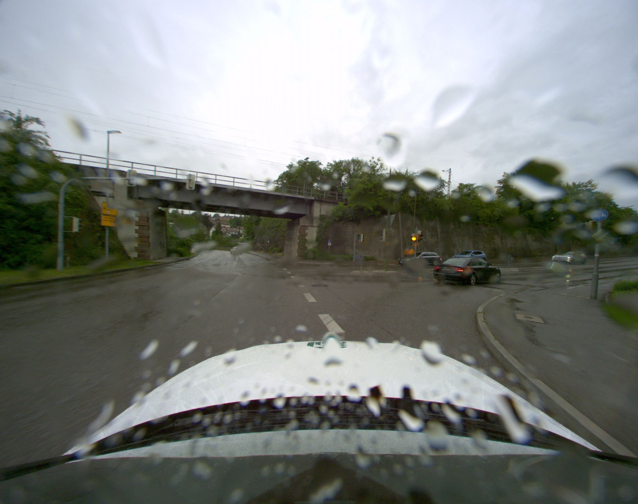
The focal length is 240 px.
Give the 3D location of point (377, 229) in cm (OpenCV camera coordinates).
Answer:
(660, -252, 2914)

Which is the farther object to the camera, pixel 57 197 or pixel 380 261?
pixel 380 261

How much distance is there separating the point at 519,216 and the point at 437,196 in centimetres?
1581

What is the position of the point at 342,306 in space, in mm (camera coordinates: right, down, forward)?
(533, 1578, 6797)

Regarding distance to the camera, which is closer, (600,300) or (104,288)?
(600,300)

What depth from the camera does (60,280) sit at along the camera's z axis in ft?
37.7

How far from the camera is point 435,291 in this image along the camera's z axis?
9548 millimetres

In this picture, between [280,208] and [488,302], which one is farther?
[280,208]

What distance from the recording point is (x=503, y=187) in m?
39.9

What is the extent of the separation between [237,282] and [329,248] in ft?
57.9

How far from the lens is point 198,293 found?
344 inches

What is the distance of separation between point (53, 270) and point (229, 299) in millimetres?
15609

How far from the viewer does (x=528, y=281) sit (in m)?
13.7

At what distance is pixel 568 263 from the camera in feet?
93.3

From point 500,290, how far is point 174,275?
57.8ft

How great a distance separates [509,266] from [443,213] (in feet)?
31.0

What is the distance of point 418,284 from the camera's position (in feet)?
38.6

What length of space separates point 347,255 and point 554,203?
40.6 m

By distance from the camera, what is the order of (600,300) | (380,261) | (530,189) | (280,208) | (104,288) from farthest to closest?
(530,189)
(280,208)
(380,261)
(104,288)
(600,300)

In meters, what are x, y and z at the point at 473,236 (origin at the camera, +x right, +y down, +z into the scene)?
(20.61, -1.87, 32.79)

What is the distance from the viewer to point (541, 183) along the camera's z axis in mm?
37471

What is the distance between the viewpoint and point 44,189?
15279mm

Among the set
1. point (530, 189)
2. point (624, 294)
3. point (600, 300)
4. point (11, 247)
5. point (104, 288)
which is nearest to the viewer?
point (624, 294)
